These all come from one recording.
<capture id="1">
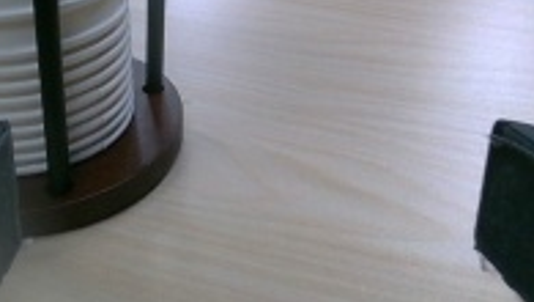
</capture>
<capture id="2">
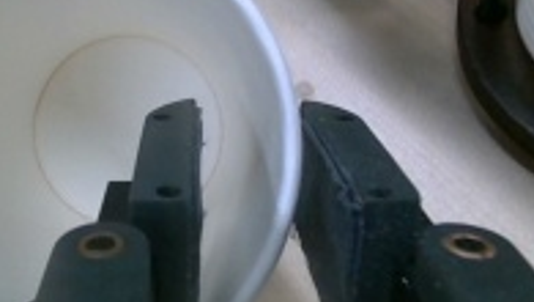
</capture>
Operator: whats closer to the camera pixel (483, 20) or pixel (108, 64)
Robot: Pixel (108, 64)
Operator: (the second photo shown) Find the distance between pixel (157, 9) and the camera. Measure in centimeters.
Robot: 11.2 centimeters
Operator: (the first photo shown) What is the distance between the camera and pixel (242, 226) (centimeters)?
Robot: 19.0 centimeters
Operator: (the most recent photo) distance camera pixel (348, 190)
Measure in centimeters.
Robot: 7.6 centimeters
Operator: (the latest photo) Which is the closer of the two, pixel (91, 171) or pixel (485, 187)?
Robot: Pixel (91, 171)
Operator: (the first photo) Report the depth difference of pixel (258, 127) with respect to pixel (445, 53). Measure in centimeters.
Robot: -6.6 centimeters
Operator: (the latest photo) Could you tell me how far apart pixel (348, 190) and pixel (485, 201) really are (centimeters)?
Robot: 10.1 centimeters
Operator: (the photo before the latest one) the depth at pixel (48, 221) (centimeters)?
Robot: 17.4 centimeters
